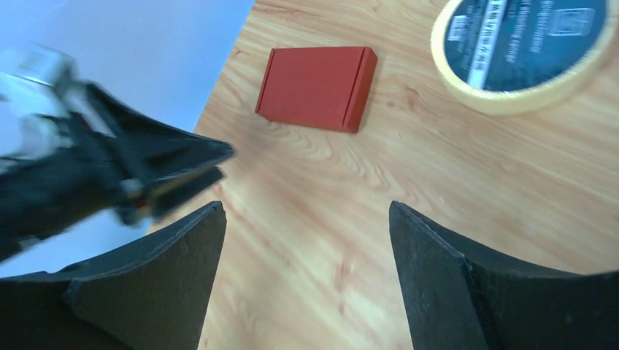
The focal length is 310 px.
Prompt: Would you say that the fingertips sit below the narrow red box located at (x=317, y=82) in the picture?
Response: yes

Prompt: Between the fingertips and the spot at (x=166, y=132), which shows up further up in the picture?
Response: the spot at (x=166, y=132)

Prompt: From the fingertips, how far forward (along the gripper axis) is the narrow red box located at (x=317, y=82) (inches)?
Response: 7.9

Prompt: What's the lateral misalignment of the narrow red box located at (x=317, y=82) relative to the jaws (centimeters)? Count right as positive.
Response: 1.6

